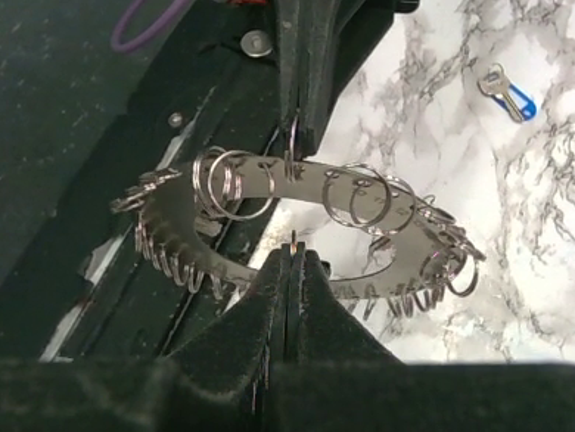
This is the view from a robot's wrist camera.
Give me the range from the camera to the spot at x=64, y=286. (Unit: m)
Around 0.417 metres.
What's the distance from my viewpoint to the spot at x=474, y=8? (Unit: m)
Looks like 0.525 metres.
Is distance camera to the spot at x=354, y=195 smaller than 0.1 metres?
Nope
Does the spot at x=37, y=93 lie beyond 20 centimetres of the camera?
Yep
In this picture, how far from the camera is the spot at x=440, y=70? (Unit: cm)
I'd estimate 49.4 centimetres.
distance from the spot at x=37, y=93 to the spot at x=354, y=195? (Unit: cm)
Just about 39.3 centimetres.
